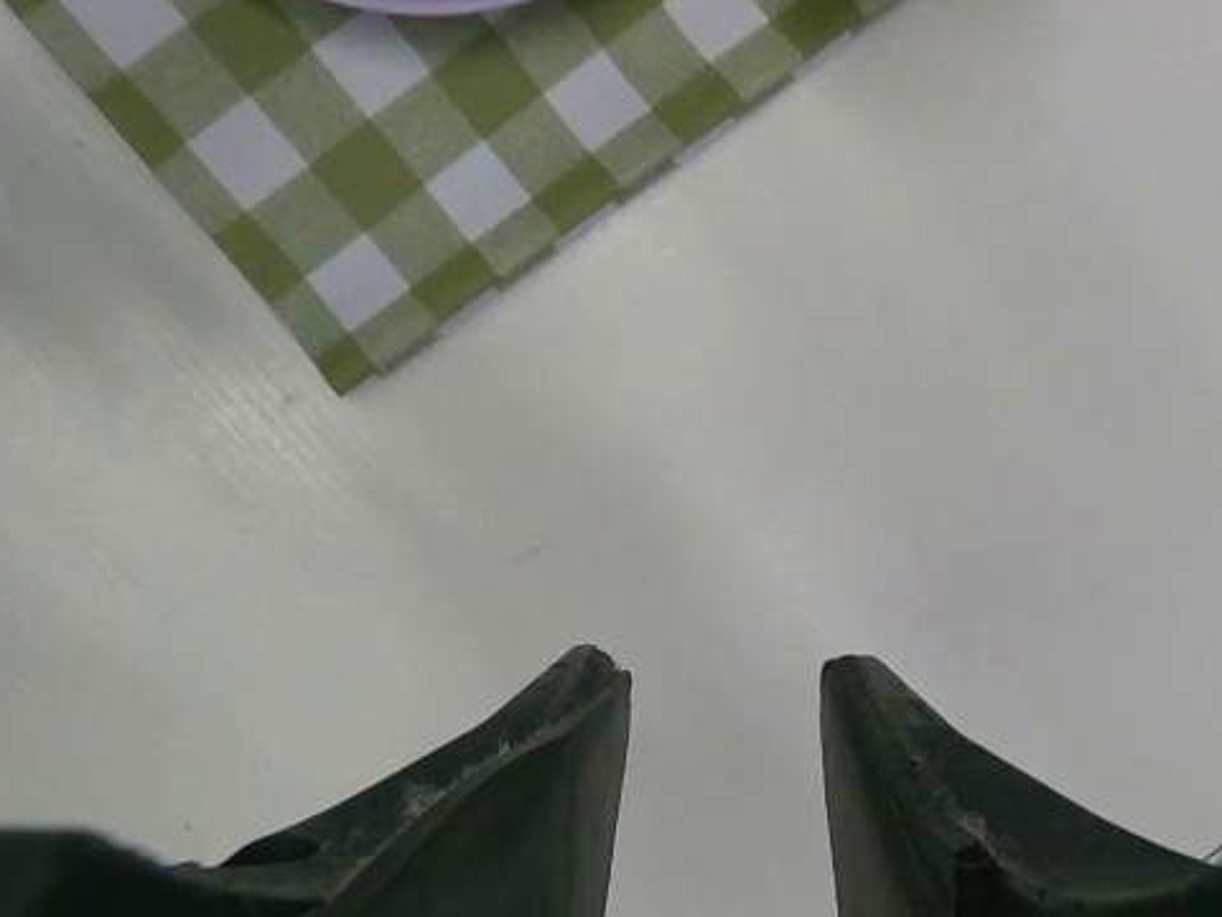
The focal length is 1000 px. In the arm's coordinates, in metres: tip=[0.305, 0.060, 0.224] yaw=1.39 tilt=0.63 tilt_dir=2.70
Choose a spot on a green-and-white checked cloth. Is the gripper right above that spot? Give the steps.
Green-and-white checked cloth: pixel (378, 166)
Spot straight below the gripper: (620, 438)
Offset right in the picture ≈ -0.074 m
Offset up in the picture ≈ 0.088 m
Picture right, in the arm's axes = (cos(yaw), sin(yaw)) = (cos(1.39), sin(1.39)) = (0.180, 0.984)
Picture up, in the arm's axes = (-sin(yaw), cos(yaw)) = (-0.984, 0.180)
Move = offset right · picture right + offset up · picture up = -0.074 · (0.180, 0.984) + 0.088 · (-0.984, 0.180) = (-0.100, -0.057) m
New position = tip + move = (0.305, 0.060) + (-0.100, -0.057) = (0.205, 0.003) m
Distance to move = √((-0.100)² + (-0.057)²) = 0.115 m
Lined up (within 0.02 m)? 0.115 ≥ 0.02, so no
